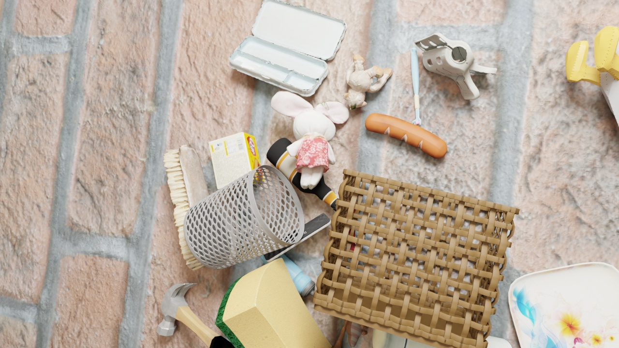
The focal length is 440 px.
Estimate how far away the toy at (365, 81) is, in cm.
87.0
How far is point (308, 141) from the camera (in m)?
0.803
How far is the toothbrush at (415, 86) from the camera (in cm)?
85.9
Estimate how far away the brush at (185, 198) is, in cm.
94.1
